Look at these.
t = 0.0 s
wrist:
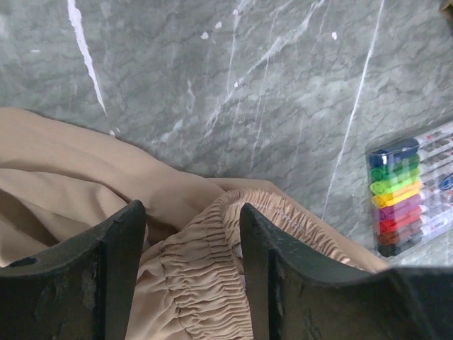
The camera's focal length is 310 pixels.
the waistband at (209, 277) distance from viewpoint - 0.147 meters
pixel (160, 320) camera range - 0.147 meters
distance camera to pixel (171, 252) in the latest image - 0.148 meters
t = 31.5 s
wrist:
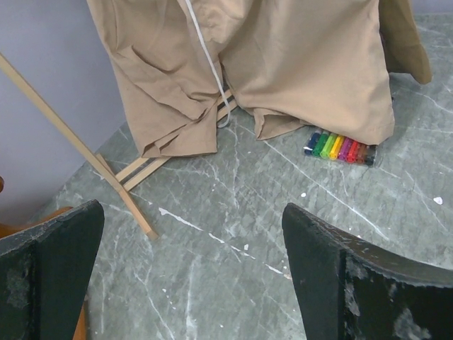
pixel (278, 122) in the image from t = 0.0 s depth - 0.217 meters
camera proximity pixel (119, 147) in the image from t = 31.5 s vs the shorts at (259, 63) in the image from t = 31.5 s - The shorts at (259, 63) in the image from t = 31.5 s
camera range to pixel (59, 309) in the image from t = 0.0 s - 0.059 meters
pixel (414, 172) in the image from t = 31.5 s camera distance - 0.423 meters
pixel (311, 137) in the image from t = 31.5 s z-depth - 0.501 meters
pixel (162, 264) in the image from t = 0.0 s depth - 0.146 meters
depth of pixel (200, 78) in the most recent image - 0.559 meters
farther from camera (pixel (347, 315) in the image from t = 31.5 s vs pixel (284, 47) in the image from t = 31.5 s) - Pixel (284, 47) in the image from t = 31.5 s
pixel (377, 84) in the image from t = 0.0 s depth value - 0.239 meters
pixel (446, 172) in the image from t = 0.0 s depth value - 0.275 meters
